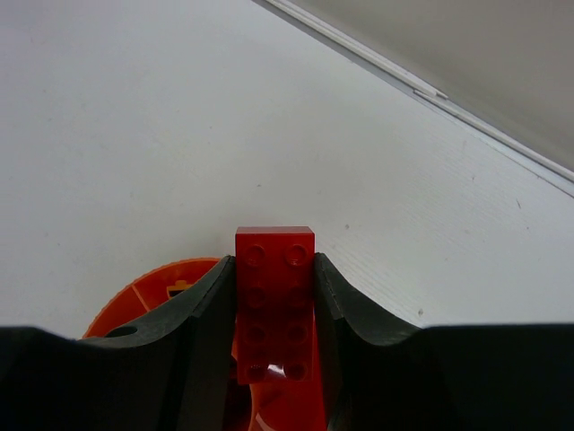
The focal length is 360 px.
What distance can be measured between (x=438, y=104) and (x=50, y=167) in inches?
14.88

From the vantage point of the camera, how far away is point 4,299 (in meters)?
0.295

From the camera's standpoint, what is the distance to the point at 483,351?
3.2 cm

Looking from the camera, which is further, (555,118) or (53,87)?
(53,87)

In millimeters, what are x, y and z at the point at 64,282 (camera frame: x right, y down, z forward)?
(-191, 55, 299)

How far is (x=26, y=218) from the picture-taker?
31.4 centimetres

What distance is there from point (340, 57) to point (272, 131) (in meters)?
0.108

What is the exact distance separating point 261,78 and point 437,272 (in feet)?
0.808

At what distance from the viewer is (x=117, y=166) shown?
32.7 cm

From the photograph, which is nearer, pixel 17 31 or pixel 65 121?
pixel 65 121

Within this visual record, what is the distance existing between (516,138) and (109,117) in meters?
0.398

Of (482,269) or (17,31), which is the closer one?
(482,269)

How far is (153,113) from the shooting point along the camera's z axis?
0.342m

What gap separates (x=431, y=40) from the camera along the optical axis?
1.103 ft

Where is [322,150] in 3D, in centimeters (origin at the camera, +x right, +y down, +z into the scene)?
(3.1, -6.3, 33.1)

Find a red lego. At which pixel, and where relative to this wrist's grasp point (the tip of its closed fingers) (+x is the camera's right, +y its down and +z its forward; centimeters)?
[273, 302], offset (-0.1, 1.4, -0.7)

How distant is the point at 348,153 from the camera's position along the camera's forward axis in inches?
13.01

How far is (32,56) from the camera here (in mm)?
361
